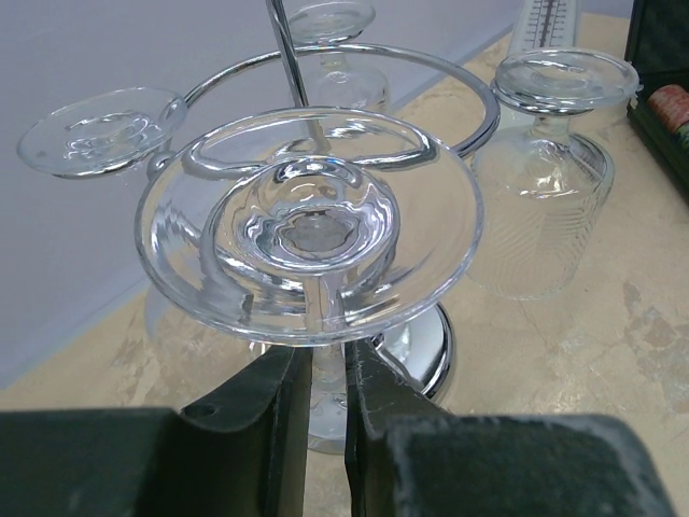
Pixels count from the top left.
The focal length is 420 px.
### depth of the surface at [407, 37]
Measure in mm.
613mm.

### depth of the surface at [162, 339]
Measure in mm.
403mm.

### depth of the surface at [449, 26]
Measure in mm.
667mm.

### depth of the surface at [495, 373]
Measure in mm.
335mm.

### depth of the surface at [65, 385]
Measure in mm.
384mm.

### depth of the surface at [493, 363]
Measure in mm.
340mm.

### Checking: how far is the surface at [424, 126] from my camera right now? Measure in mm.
573mm.

